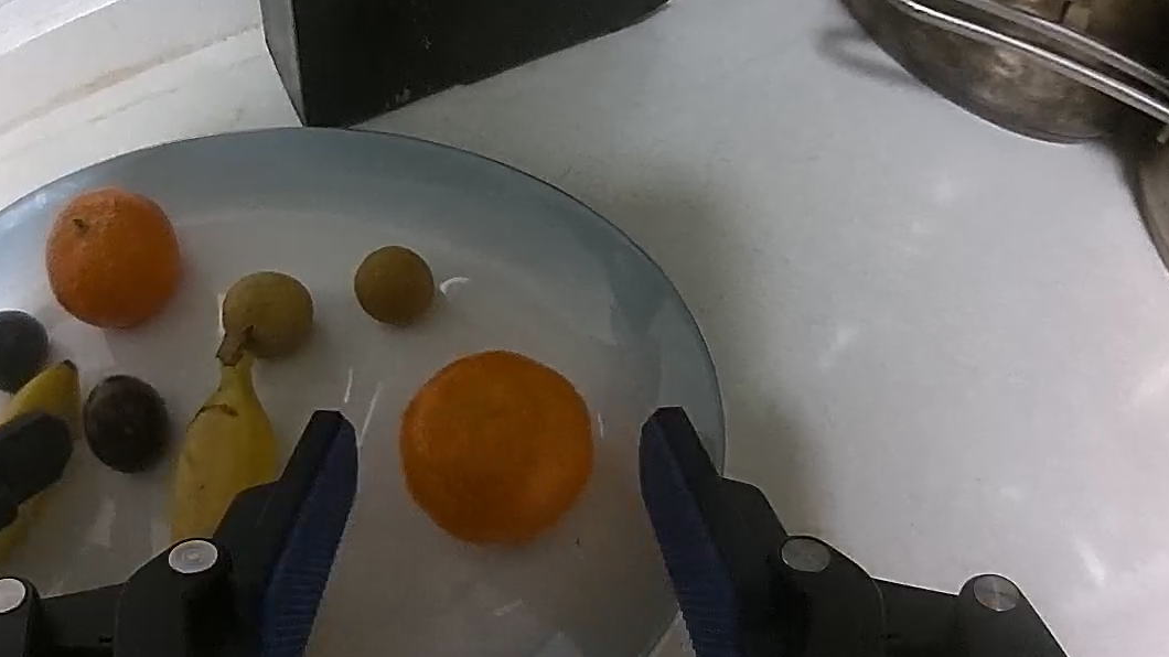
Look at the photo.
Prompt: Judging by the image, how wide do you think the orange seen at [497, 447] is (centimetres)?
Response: about 4.5 cm

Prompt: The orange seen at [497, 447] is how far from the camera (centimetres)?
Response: about 14.3 cm

